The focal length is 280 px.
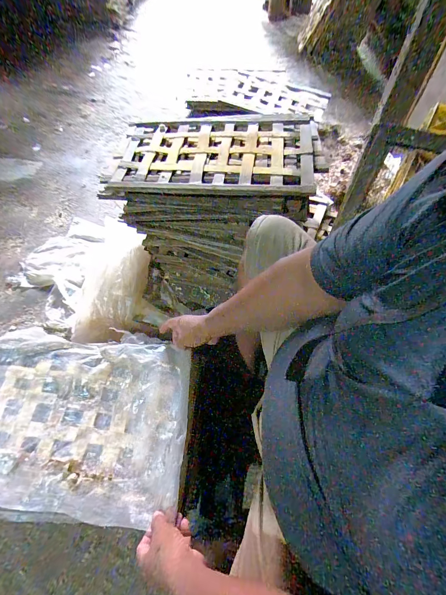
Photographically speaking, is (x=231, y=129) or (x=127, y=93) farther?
(x=127, y=93)

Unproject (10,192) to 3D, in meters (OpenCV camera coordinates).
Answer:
(-0.962, -0.474, 1.252)

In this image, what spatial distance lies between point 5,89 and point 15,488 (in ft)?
5.521

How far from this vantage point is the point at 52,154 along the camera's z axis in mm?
1382

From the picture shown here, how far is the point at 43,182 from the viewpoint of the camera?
1.300 m

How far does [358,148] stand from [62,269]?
4.962ft

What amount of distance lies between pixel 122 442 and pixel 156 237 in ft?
2.099

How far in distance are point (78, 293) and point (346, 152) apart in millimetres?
1439

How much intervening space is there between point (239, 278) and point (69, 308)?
634mm

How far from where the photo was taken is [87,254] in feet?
3.649

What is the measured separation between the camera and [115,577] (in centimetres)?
68.4

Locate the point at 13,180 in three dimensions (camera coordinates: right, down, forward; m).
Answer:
(-0.977, -0.548, 1.289)

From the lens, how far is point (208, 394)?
1.899 ft

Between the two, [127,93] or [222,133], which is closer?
[222,133]

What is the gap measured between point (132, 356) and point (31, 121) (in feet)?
4.872

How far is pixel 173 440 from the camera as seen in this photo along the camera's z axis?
56.6cm

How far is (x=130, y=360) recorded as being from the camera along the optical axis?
0.647 meters

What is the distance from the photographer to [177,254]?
98.5 centimetres

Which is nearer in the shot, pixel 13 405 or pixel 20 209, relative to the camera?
pixel 13 405

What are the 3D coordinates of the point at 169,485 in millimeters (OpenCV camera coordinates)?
(-101, 355, 521)

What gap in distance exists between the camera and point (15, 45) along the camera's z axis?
127.1cm

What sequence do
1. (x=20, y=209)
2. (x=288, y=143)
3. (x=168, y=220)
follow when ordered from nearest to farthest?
(x=288, y=143), (x=168, y=220), (x=20, y=209)

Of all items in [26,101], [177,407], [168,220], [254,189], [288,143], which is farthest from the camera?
[26,101]
